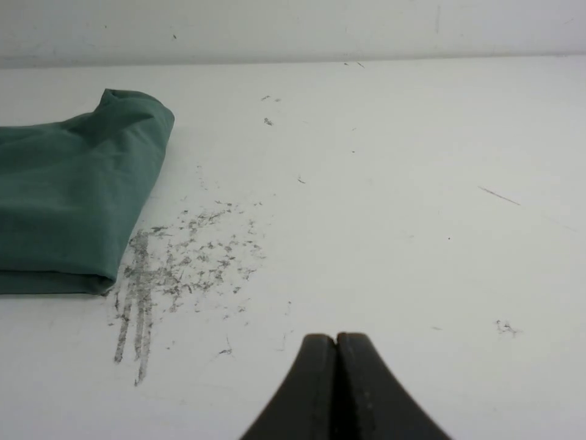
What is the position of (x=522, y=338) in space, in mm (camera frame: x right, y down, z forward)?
(131, 68, 310)

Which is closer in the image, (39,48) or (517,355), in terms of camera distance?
(517,355)

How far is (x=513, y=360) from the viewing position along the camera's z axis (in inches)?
11.68

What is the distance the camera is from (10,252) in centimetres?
35.1

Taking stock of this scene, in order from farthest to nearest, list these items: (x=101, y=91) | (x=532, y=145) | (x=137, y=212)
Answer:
1. (x=101, y=91)
2. (x=532, y=145)
3. (x=137, y=212)

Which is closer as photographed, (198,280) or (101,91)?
(198,280)

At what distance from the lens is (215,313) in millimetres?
334

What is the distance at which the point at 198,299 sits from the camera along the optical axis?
1.134 ft

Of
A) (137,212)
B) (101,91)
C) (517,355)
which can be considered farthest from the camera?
(101,91)

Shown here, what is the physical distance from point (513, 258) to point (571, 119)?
10.12 inches

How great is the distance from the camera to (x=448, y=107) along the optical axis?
0.589 meters

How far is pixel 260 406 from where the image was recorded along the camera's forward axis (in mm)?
278

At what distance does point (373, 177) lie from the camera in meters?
0.469

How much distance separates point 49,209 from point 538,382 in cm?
31.0

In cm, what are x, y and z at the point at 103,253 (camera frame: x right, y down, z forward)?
(-11.7, 2.1, 34.8)

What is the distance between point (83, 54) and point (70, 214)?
468 millimetres

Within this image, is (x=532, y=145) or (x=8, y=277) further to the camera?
(x=532, y=145)

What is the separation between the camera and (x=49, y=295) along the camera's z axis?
0.356 metres

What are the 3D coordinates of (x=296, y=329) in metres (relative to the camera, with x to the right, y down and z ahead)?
(0.002, 0.064, 0.321)

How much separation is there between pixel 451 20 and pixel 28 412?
0.651 meters

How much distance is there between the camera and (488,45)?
72.8cm

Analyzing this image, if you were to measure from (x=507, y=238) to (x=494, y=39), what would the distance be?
0.431 metres

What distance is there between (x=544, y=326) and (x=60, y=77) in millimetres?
635
